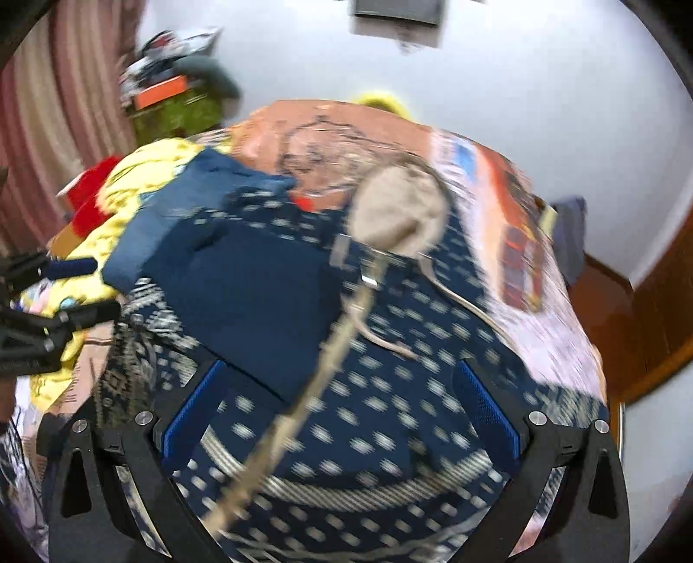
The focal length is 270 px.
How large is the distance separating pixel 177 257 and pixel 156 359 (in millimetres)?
112

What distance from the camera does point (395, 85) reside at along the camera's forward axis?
1.008 metres

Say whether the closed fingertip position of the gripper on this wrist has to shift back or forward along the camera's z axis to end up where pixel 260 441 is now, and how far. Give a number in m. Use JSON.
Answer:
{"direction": "forward", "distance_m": 0.043}

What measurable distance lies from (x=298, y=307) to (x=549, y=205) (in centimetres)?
156.1

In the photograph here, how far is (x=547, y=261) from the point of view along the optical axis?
1.376 ft

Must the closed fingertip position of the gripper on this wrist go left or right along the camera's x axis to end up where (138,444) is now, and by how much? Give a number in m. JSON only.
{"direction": "left", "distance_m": 0.057}

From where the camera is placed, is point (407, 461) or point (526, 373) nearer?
point (407, 461)

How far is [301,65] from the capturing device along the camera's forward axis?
3.431 feet

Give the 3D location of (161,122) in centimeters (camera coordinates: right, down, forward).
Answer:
(-95.2, -88.1, 100.2)

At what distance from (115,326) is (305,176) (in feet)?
1.403

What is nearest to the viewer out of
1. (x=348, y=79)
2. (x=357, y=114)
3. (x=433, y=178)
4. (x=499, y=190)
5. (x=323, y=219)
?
(x=323, y=219)

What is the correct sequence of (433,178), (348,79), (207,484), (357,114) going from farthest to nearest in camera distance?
(348,79)
(357,114)
(433,178)
(207,484)

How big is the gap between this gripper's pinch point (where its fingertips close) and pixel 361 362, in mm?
115

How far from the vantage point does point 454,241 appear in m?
0.320

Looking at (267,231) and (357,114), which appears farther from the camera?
(357,114)

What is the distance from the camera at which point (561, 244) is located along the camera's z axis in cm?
99.0

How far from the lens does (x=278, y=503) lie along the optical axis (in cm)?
13.6

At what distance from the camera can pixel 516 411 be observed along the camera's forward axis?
0.215ft

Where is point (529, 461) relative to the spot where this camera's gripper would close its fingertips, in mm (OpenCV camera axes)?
(49, 9, -85)

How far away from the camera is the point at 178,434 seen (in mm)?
61

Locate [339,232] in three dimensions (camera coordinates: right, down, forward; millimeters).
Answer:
(1, -68, 336)

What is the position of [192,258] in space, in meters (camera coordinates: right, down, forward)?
(-0.153, -0.029, 0.250)

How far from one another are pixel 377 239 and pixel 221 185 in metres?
0.247

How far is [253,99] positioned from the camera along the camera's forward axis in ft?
4.136

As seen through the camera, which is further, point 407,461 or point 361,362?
point 361,362

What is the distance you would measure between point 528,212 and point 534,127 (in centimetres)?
87.4

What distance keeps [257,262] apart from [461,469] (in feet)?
0.875
